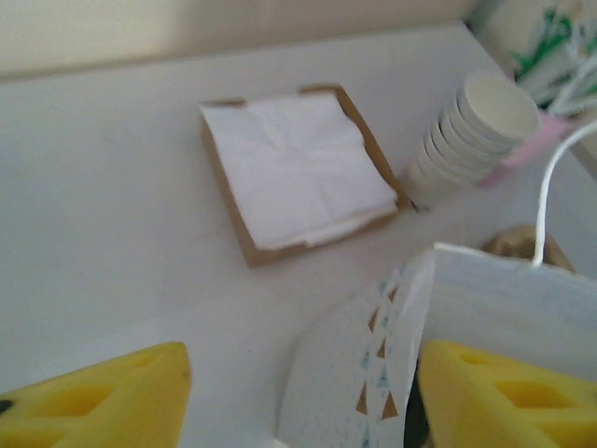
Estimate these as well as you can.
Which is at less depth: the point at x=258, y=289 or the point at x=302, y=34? point at x=258, y=289
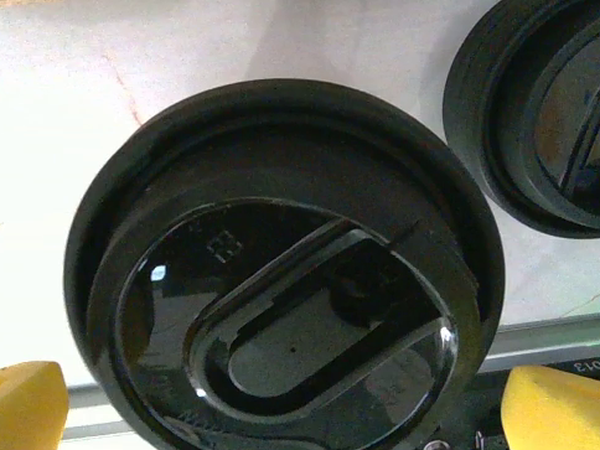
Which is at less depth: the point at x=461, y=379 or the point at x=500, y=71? point at x=461, y=379
